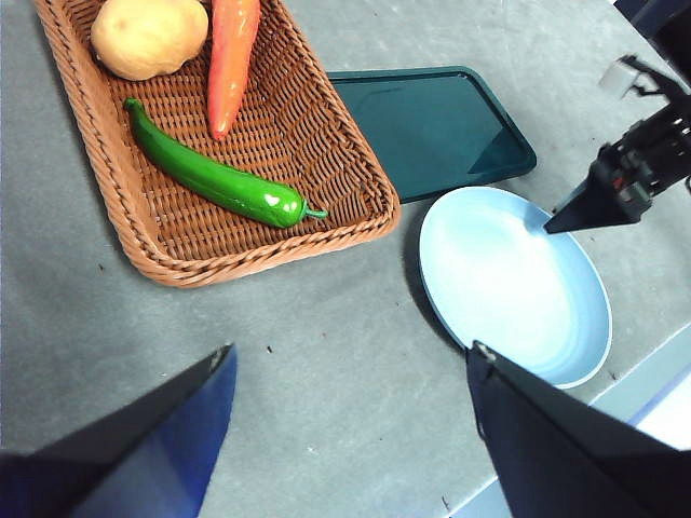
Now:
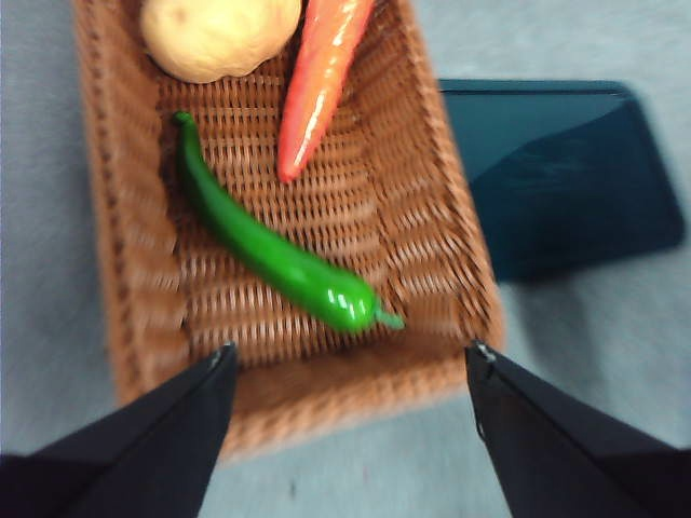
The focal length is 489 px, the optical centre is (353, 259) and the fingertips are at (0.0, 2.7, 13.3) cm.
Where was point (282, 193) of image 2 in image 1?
[217, 149]
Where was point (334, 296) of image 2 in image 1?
[270, 198]
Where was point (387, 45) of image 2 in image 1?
[277, 42]
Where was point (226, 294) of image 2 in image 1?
[188, 215]
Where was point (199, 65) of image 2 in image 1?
[139, 60]
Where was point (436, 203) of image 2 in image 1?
[334, 133]
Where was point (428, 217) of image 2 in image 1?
[330, 144]
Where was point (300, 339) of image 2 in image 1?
[252, 242]
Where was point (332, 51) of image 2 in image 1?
[236, 43]
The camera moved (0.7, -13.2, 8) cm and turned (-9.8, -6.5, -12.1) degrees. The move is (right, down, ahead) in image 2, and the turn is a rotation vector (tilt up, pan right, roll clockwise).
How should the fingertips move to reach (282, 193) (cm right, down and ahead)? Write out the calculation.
In image 1: (217, 149)
Lens distortion: small
With the camera's turn undone = (217, 149) rotated by (9.8, 6.5, 12.1) degrees = (304, 39)
Shift in y = 39 − 193 = -154 px
Pixels from centre = 39 − 259 = -220 px
Depth = (focal length × move down − pixels from centre × move ahead) ÷ shift = (489 × (-13.2) − (-220) × 8) ÷ (-154) = (-6454.8 − (-1760)) ÷ (-154) = -4694.8 ÷ (-154) = 30.5 cm
Right of the camera = (x − centre x) × depth ÷ focal length = (282 − 353) × 30.5 ÷ 489 = -4.4 cm
Down from the camera = (y − centre y) × depth ÷ focal length = (193 − 259) × 30.5 ÷ 489 = -4.1 cm
From the fingertips = (right, down, depth) − fingertips = (-4.4, -4.1, 30.5) − (0.0, 2.7, 13.3) = (-4.4, -6.8, 17.2) cm
Between the fingers? no
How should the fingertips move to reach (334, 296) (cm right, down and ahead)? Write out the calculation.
In image 1: (270, 198)
Lens distortion: small
With the camera's turn undone = (270, 198) rotated by (9.8, 6.5, 12.1) degrees = (348, 101)
Shift in y = 101 − 296 = -195 px
Pixels from centre = 101 − 259 = -158 px
Depth = (focal length × move down − pixels from centre × move ahead) ÷ shift = (489 × (-13.2) − (-158) × 8) ÷ (-195) = (-6454.8 − (-1264)) ÷ (-195) = -5190.8 ÷ (-195) = 26.6 cm
Right of the camera = (x − centre x) × depth ÷ focal length = (334 − 353) × 26.6 ÷ 489 = -1.0 cm
Down from the camera = (y − centre y) × depth ÷ focal length = (296 − 259) × 26.6 ÷ 489 = 2.0 cm
From the fingertips = (right, down, depth) − fingertips = (-1.0, 2.0, 26.6) − (0.0, 2.7, 13.3) = (-1.0, -0.7, 13.3) cm
Between the fingers? no
